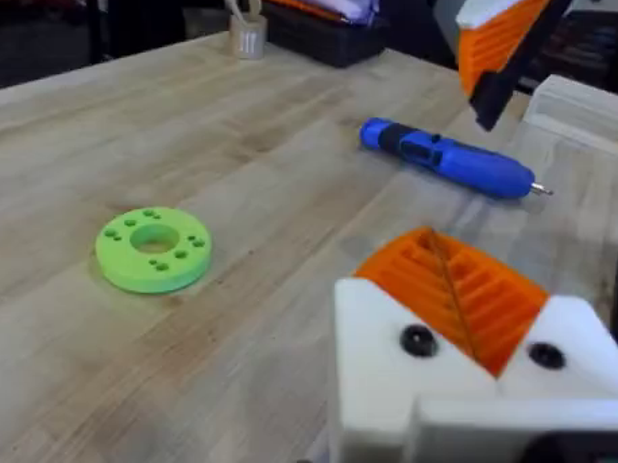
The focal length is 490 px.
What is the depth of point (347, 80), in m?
0.786
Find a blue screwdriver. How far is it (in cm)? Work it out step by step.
Location: (448, 157)
Edges: (361, 130), (532, 187)
Size in the image = sqrt((532 - 361)^2 + (187 - 130)^2) = 180 px
True size ≈ 20.5 cm
Distance from the camera = focal length * true size / size in the image = 490 * 20.5 / 180 = 55.8 cm
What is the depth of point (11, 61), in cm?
250.5
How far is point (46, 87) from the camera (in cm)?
62.0
